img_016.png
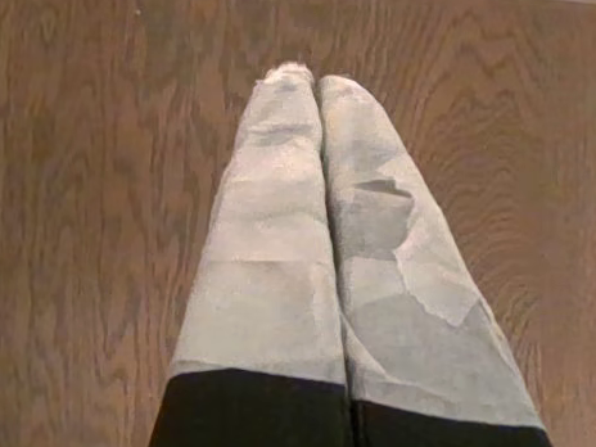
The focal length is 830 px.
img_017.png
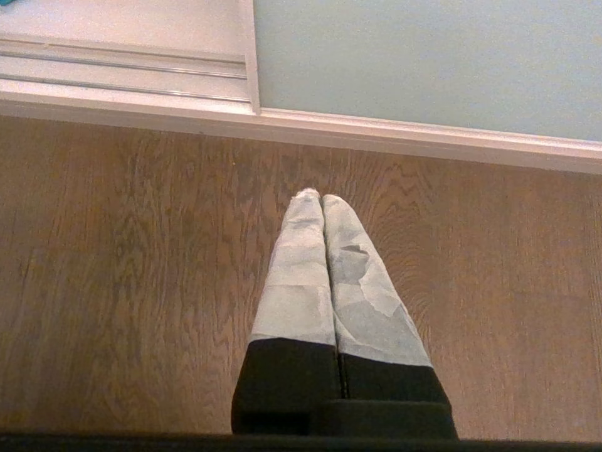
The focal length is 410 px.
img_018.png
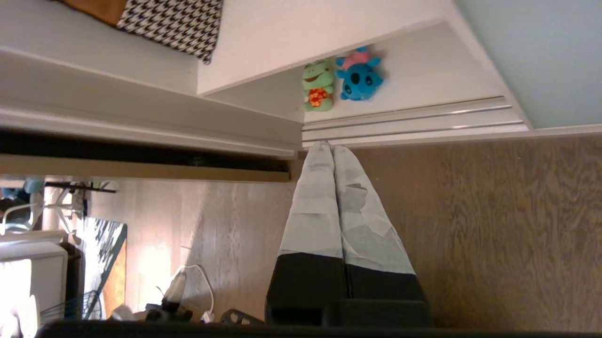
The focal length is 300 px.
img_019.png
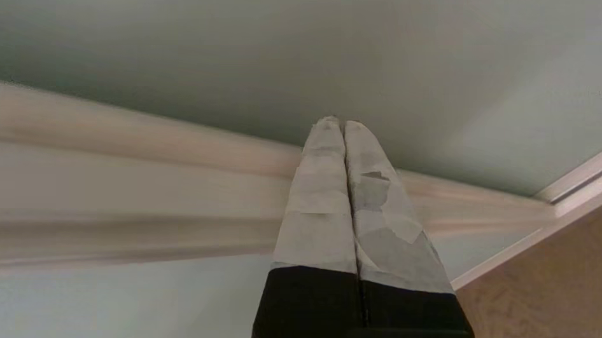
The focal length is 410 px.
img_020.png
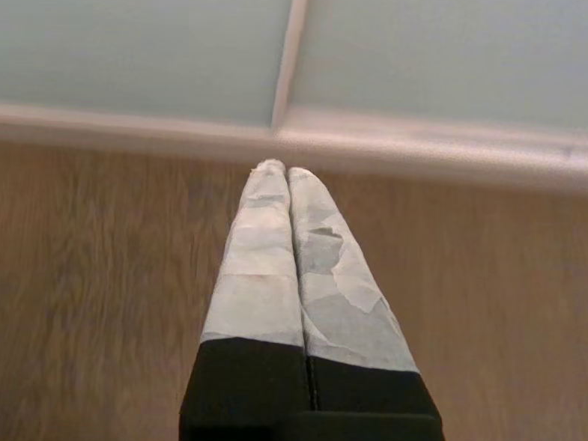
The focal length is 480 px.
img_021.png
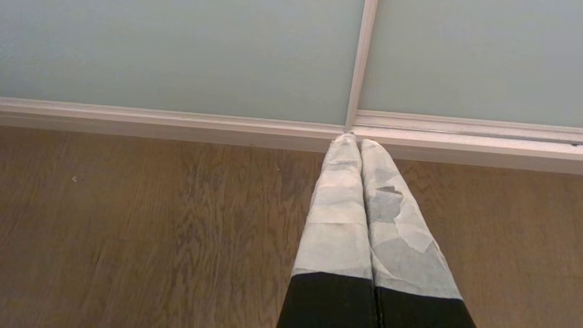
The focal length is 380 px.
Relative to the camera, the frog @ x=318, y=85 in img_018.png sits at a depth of 104 cm.
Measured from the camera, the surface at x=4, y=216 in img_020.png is 69 cm away.
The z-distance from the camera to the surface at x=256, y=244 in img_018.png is 142 cm.
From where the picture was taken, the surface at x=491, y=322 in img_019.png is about 69 cm away.
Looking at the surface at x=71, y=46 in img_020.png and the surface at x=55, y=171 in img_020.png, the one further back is the surface at x=55, y=171 in img_020.png.
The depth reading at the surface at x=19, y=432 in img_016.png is 62 cm.
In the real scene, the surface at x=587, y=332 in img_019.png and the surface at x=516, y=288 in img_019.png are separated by 11 cm, point to point.
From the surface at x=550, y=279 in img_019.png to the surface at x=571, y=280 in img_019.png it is 3 cm.
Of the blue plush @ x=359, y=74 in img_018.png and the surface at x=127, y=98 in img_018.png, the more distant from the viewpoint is the blue plush @ x=359, y=74 in img_018.png.
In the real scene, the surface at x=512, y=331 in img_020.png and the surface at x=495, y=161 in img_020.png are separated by 26 cm, point to point.
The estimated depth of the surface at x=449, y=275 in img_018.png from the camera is 88 cm.
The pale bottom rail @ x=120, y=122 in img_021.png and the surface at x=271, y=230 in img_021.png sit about 38 cm from each other.
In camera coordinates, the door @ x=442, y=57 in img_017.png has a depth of 48 cm.
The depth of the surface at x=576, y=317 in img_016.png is 68 cm.
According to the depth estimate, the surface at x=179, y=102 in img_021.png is 74 cm from the camera.
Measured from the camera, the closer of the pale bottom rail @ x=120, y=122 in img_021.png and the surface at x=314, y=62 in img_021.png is the surface at x=314, y=62 in img_021.png.
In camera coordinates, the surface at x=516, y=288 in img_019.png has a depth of 67 cm.
